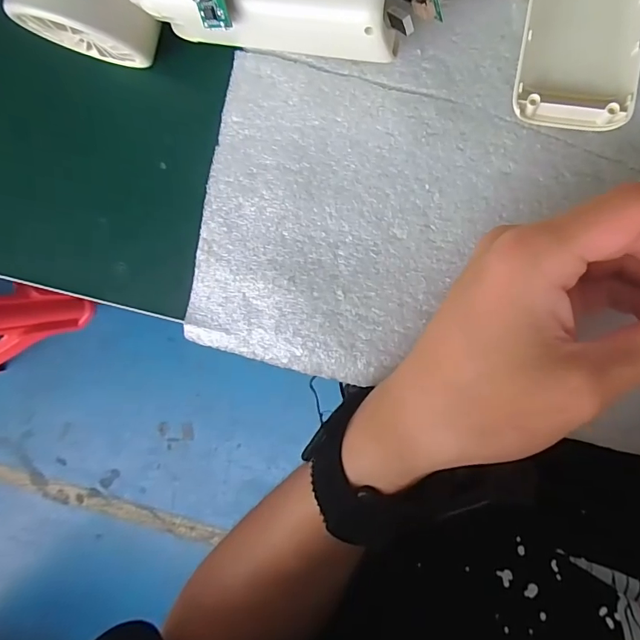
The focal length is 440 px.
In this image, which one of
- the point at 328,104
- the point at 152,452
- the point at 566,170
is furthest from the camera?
the point at 152,452

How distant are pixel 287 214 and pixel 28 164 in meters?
0.334

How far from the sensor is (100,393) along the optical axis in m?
1.245

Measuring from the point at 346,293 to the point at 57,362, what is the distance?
1189mm

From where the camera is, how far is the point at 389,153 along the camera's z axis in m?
0.189

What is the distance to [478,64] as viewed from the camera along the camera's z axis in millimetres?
172

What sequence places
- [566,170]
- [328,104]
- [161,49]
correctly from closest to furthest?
[566,170] → [328,104] → [161,49]

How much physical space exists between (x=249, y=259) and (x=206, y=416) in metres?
0.985

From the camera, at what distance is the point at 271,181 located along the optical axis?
0.672ft

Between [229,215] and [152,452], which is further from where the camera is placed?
[152,452]

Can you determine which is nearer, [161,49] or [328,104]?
[328,104]

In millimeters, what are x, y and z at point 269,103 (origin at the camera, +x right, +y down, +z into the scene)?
(-23, -102, 199)

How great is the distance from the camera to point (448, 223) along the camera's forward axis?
18.8 centimetres

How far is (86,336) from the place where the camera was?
47.04 inches

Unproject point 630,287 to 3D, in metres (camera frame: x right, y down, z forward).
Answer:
(0.123, -0.012, 0.157)

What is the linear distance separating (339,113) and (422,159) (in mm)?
44

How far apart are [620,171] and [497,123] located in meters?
0.058

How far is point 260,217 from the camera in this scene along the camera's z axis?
211mm

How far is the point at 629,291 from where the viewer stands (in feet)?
0.518

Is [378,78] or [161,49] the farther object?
[161,49]

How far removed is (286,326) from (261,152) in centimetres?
8.3

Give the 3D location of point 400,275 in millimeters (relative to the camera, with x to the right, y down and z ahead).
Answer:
(38, -21, 198)

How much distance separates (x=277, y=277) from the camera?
0.215 meters
